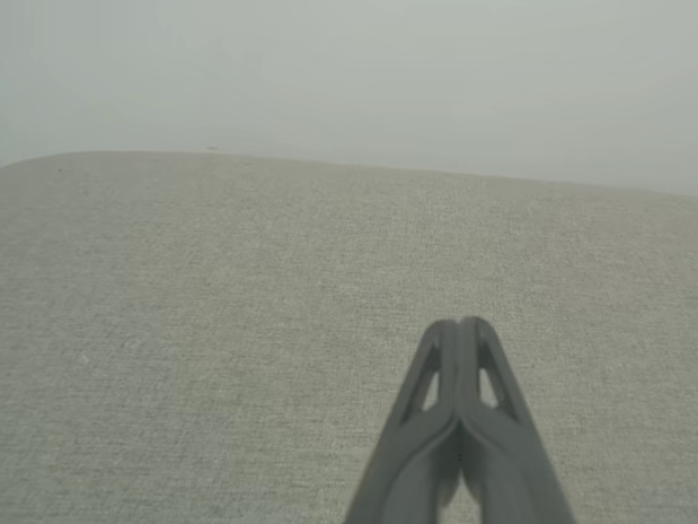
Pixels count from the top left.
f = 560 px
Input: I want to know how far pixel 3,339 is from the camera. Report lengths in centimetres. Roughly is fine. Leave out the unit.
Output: 30
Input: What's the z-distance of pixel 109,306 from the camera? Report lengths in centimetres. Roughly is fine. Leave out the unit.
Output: 32
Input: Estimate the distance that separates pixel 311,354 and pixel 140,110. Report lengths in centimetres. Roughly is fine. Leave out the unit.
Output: 51
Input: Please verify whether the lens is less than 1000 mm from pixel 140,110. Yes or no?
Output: Yes.
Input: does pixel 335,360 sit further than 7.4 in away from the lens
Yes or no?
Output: Yes.
